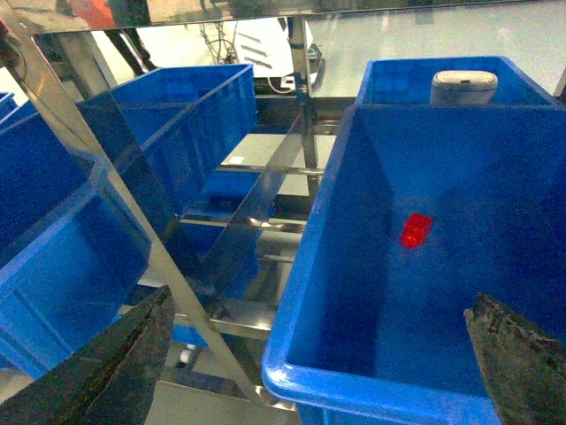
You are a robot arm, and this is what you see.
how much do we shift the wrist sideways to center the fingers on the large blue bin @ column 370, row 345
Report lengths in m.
0.094 metres right
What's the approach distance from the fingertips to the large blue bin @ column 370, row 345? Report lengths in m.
0.223 metres
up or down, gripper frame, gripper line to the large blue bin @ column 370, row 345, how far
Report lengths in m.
0.281 metres down
